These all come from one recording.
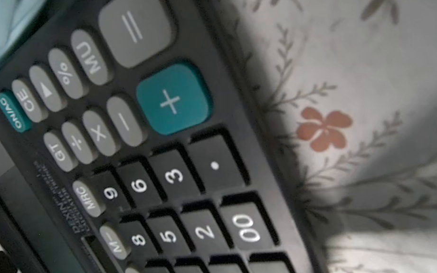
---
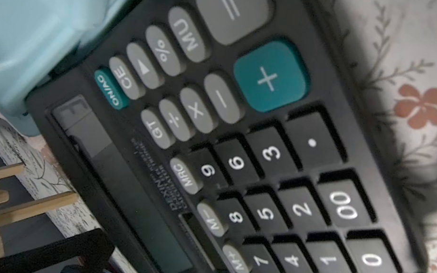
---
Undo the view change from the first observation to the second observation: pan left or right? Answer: right
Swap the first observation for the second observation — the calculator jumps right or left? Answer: right
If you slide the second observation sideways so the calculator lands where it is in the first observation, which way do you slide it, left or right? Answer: left
